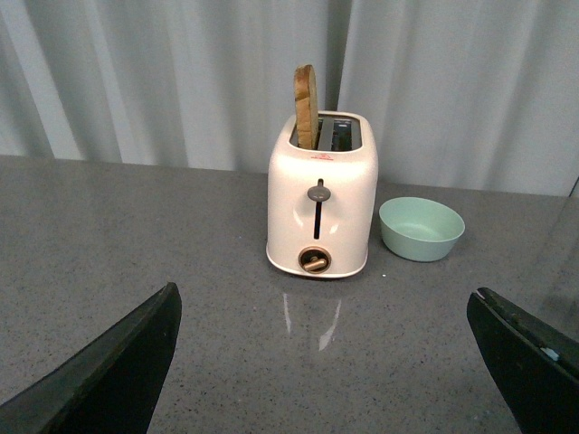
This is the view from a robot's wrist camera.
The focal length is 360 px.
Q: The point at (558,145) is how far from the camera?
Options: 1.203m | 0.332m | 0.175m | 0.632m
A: 0.632m
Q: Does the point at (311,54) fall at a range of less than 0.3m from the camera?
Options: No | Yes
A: No
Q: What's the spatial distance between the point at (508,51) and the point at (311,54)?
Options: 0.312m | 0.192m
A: 0.312m
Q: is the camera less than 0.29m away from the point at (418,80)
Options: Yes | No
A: No
